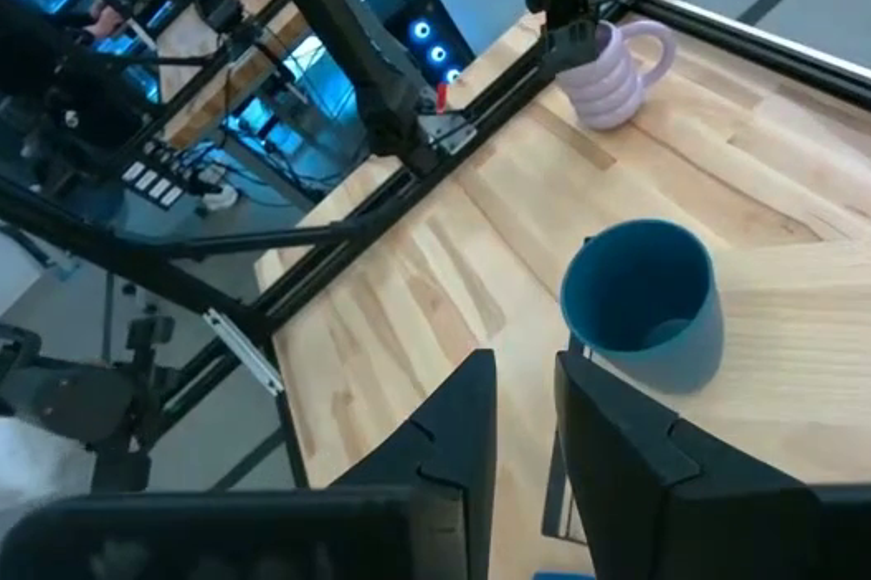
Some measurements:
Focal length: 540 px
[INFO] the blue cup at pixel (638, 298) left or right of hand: Right.
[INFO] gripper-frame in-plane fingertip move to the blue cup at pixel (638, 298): Right: 8 centimetres / down: 7 centimetres.
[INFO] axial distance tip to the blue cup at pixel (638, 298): 22 centimetres.
